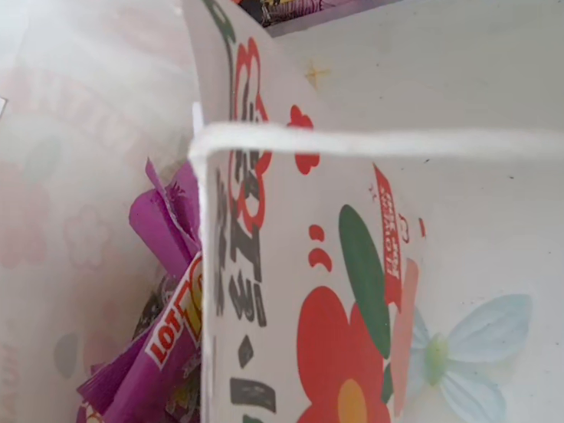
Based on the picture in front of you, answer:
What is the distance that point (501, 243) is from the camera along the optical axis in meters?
0.38

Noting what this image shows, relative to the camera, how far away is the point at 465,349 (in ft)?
1.14

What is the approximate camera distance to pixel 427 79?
0.44 metres

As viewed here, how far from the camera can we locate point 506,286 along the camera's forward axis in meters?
0.36

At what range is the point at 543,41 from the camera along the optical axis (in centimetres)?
44.3

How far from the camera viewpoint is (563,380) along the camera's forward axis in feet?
1.09

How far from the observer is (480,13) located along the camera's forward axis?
1.521 ft

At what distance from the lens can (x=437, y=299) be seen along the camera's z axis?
0.36 m
